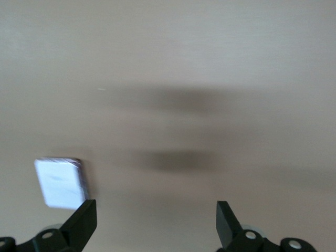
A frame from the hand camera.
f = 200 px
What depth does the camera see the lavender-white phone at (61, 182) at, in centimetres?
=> 33.6cm
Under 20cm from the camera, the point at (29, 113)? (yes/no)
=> No
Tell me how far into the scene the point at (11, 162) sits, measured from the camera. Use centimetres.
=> 35.7cm
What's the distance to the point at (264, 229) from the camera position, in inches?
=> 11.9in
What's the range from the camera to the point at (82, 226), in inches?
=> 5.0in
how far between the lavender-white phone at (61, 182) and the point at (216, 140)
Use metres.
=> 0.261m
